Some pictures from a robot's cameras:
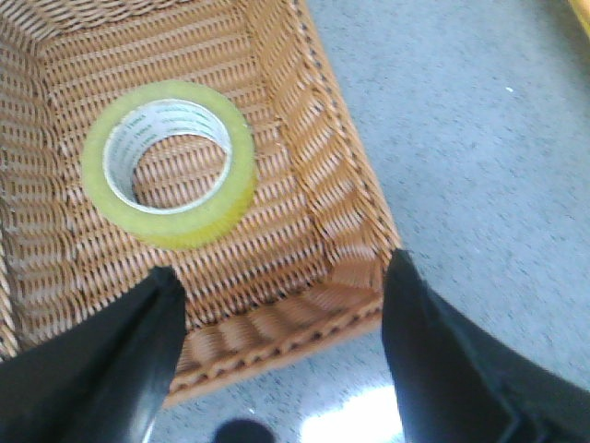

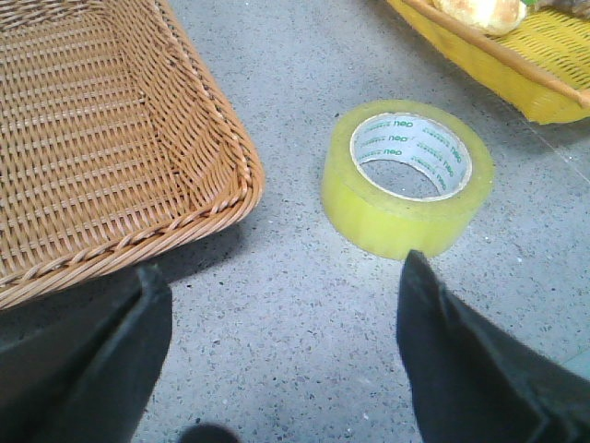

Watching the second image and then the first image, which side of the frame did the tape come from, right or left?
right
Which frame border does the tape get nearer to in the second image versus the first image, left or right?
right
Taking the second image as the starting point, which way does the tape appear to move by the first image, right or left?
left
